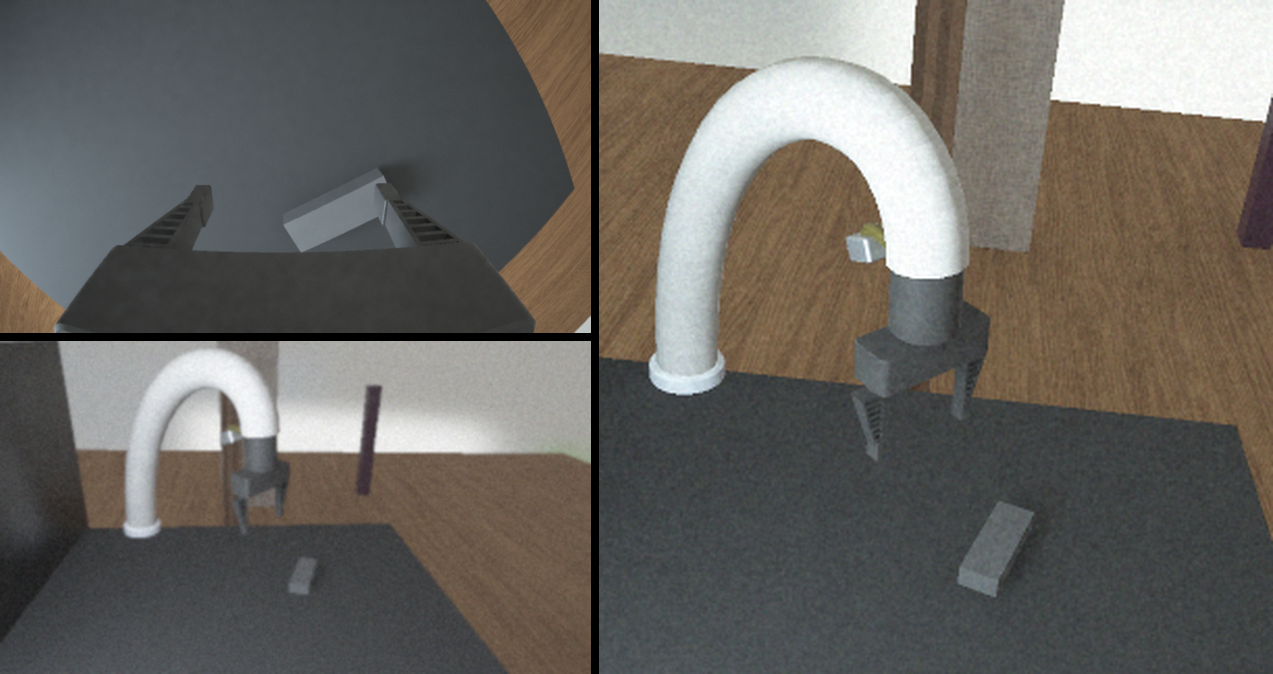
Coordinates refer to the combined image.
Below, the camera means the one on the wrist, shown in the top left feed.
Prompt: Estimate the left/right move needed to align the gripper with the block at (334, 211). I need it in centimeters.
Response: My estimate is 4.0 centimeters right.

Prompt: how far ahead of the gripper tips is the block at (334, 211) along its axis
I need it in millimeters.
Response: Estimated 106 millimeters.

